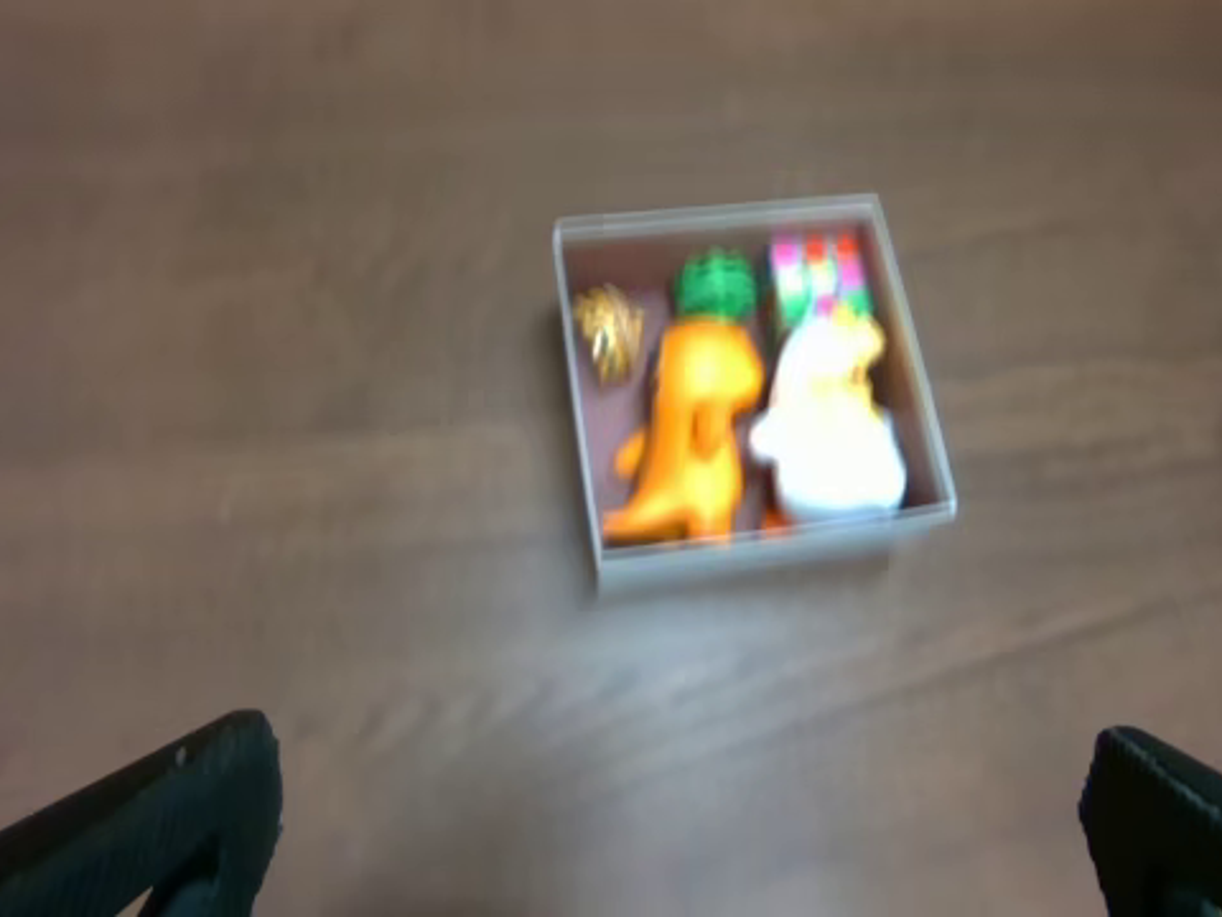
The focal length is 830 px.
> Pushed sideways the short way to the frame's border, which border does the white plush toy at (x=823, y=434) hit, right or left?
right
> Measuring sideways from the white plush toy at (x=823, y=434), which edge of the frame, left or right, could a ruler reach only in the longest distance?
left
